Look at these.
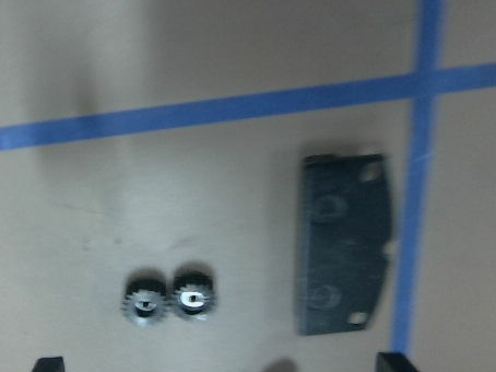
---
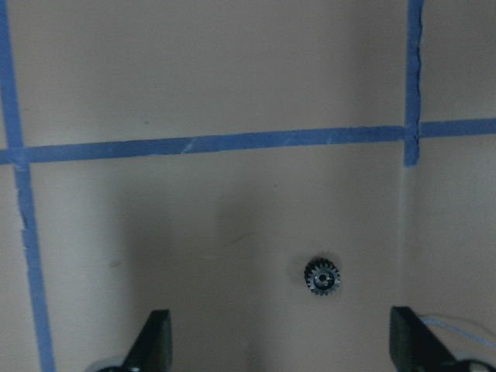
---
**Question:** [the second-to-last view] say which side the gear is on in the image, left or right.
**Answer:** left

